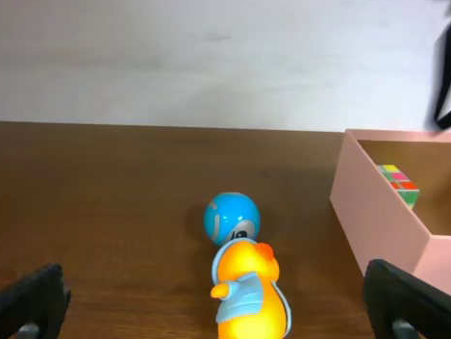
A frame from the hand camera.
To face the duck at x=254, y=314 head-on, the hand should translate 3 centimetres to the right and 12 centimetres down.
To reach the blue ball, the hand has to go right.
Projected onto the approach axis, the distance from the fingertips to the duck comes to 8 centimetres.
The approach depth from the fingertips to the blue ball is about 19 centimetres.
